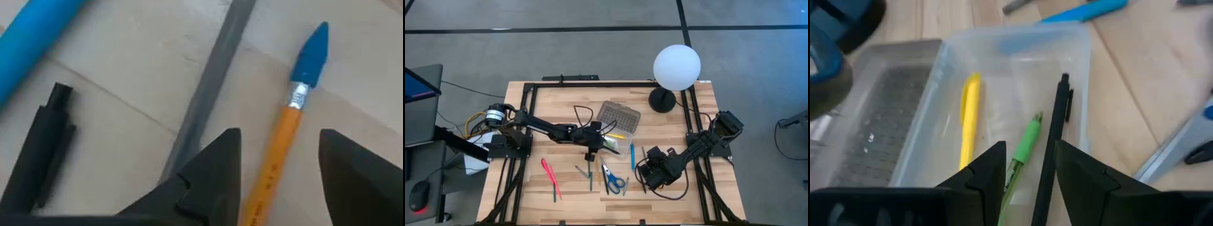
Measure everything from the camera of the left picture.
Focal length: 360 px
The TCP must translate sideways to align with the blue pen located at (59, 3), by 8 cm left.
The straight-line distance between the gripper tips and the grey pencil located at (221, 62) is 4 cm.
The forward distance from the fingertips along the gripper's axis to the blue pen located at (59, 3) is 3 cm.
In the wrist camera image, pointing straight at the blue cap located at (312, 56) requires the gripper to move up.
